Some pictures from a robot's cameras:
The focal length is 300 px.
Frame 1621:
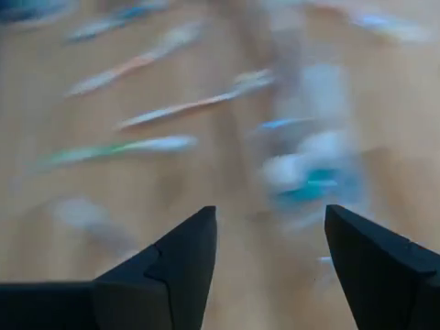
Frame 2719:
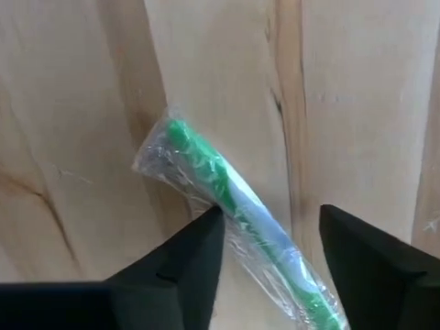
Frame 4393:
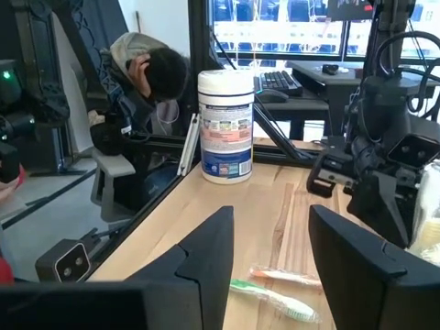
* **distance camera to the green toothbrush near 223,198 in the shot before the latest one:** 3.7 inches
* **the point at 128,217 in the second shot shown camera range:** 4.0 inches
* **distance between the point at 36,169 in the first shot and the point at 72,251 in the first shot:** 4.7 inches
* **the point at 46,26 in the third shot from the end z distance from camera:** 18.7 inches
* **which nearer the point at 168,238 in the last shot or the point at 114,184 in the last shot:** The point at 168,238 in the last shot
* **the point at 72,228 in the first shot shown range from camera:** 13.3 inches
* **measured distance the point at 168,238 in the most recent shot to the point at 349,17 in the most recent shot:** 45.3 inches
